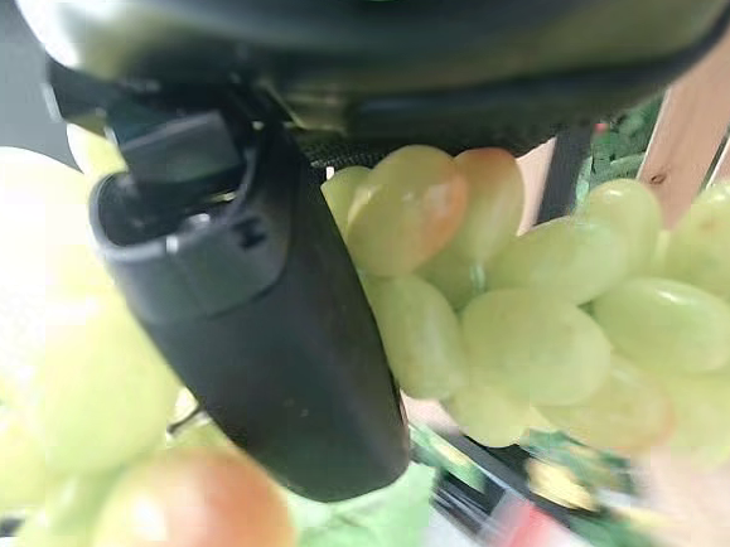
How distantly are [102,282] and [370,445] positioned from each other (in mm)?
61

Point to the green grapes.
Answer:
(531, 327)

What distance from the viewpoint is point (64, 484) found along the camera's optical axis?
66 mm

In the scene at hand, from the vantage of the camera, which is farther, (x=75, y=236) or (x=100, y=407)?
(x=75, y=236)

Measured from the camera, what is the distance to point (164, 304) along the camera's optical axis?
0.180 ft

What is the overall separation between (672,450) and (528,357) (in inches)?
1.71

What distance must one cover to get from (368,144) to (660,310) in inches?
2.71

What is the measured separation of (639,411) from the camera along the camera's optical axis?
0.258 ft

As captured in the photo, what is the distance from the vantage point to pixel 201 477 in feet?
0.20

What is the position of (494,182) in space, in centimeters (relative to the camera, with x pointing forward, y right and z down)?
(7.6, 2.6, -1.8)

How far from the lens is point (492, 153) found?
0.08 m

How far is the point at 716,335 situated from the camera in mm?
74

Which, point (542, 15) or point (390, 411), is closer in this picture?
point (542, 15)

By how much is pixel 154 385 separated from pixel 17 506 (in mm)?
36

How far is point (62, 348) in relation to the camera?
0.200 ft

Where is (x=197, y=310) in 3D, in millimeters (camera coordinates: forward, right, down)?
(56, -24, 5)

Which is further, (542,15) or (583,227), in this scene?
(583,227)

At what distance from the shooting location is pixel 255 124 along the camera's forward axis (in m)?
0.06
